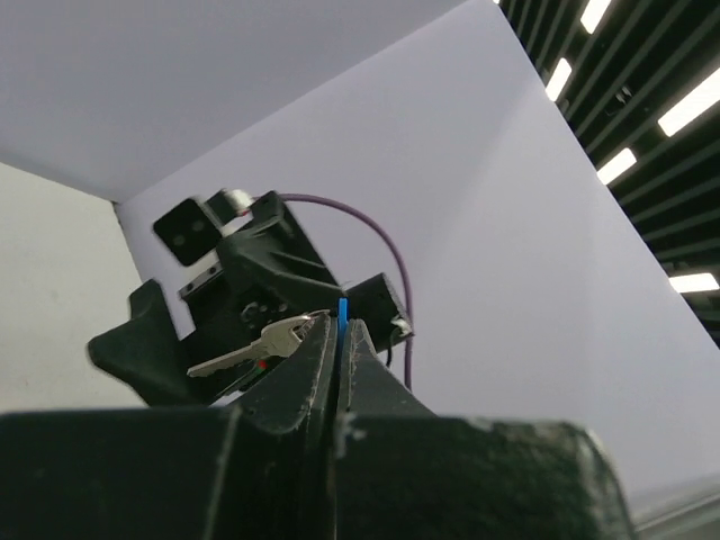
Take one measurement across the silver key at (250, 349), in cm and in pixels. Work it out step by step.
Physical size ≈ 6.6 cm
Edges: (188, 370), (296, 334)
Size in pixels = √((296 - 188)² + (370 - 334)²) = 114 px
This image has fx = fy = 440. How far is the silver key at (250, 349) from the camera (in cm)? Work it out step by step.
Distance = focal length · physical size / size in pixels = 440 · 6.6 / 114 = 25.5 cm
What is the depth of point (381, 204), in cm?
92.0
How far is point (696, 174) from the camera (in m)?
2.311
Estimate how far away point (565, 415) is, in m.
0.800
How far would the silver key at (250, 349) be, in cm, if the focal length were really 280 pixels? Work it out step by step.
Distance = focal length · physical size / size in pixels = 280 · 6.6 / 114 = 16.2 cm
